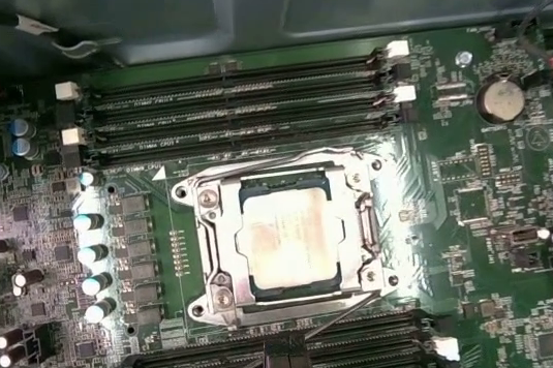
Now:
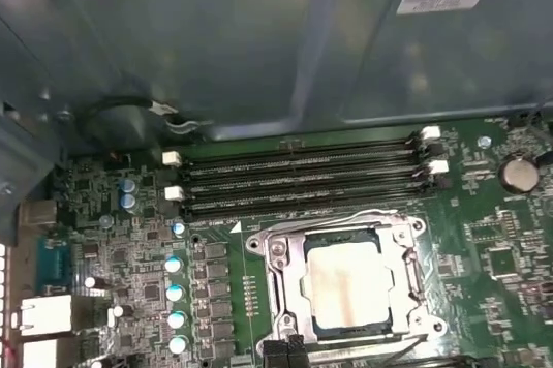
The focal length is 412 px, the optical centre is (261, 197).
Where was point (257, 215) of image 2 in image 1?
[185, 158]
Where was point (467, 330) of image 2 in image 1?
[426, 282]
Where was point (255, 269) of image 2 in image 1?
[184, 222]
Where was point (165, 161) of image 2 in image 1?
[60, 96]
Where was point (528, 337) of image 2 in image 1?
[492, 287]
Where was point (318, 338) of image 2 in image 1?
[257, 299]
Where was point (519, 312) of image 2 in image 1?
[485, 261]
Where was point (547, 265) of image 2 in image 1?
[522, 206]
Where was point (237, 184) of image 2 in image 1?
[158, 120]
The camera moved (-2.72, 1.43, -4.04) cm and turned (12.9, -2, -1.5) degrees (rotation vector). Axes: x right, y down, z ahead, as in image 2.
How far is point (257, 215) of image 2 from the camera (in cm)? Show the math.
Same point in image 1: (185, 158)
Lens distortion: small
Corrected for the turn = (185, 158) rotated by (-12.9, 2, 1.5) degrees = (199, 249)
Parallax in x = 199 - 257 = -58 px
Pixels from centre = 199 - 261 = -62 px
Depth = (focal length * move right - pixels from centre * move ahead) / parallax = (412 * (-2.72) - (-62) * (-4.04)) / (-58) = (-1120.64 - 250.48) / (-58) = -1371.12 / (-58) = 23.6 cm
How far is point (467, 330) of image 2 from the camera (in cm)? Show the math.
Same point in image 1: (426, 282)
Lens distortion: small
Corrected for the turn = (426, 282) rotated by (-12.9, 2, 1.5) degrees = (453, 393)
Parallax in y = 393 - 330 = 63 px
Pixels from centre = 393 - 197 = 196 px
Depth = (focal length * move down - pixels from centre * move ahead) / parallax = (412 * 1.43 - 196 * (-4.04)) / 63 = (589.16 - (-791.84)) / 63 = 1381 / 63 = 21.9 cm
